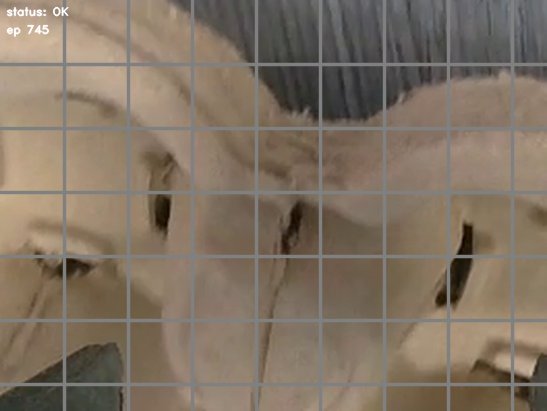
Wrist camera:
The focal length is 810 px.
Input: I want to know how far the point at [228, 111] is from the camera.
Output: 0.126 m
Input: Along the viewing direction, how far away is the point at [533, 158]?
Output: 0.110 m
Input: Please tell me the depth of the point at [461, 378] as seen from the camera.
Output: 0.169 m
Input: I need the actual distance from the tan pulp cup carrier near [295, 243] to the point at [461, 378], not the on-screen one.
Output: 0.060 m
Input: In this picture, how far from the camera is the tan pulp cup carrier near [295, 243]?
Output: 0.133 m
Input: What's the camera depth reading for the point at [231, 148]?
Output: 0.124 m
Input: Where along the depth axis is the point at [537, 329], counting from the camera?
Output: 0.167 m
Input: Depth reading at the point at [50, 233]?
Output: 0.186 m
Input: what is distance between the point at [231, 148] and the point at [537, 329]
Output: 0.083 m
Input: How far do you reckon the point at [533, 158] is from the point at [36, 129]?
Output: 0.106 m
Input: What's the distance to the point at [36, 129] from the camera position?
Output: 0.173 m
